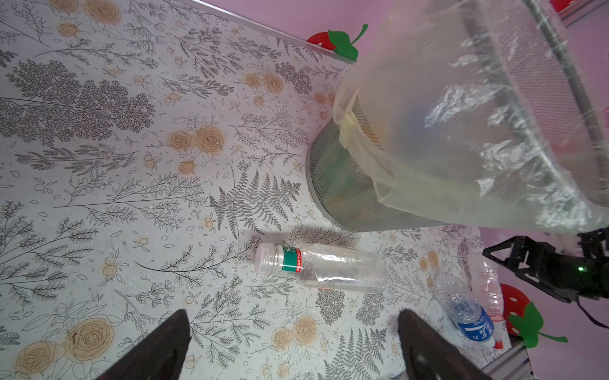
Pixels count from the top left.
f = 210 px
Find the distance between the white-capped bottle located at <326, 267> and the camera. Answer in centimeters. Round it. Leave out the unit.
30
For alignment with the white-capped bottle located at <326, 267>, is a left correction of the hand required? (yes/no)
no
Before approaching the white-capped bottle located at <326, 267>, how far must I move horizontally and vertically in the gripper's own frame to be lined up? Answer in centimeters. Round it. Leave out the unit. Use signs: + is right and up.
(4, -13)
